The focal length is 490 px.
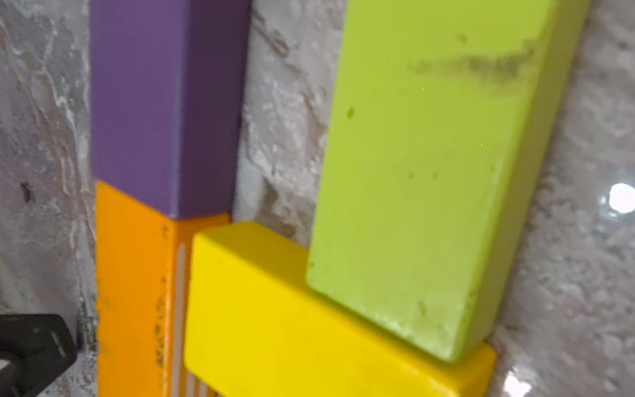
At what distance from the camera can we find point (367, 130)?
0.238ft

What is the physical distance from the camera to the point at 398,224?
0.232 feet

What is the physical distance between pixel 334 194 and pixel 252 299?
1.10 inches

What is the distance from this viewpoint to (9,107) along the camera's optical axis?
0.178 meters

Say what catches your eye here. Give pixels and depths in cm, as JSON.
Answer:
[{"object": "lime green block", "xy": [447, 94], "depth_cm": 6.3}]

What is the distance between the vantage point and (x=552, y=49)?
0.057m

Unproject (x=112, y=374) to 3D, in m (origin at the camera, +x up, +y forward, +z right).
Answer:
(-0.042, 0.133, -0.050)

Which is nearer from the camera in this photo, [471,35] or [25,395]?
[471,35]

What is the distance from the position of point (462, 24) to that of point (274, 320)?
0.057m

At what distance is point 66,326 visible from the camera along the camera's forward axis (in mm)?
178

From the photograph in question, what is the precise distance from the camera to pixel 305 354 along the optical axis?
87 millimetres

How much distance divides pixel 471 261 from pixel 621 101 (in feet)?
0.096

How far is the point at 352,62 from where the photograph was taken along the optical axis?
2.88 inches

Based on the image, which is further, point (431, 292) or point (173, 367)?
point (173, 367)

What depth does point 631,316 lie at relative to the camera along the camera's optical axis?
2.47 inches

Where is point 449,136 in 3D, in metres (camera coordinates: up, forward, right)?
(0.008, 0.064, 0.018)

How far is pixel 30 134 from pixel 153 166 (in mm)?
84
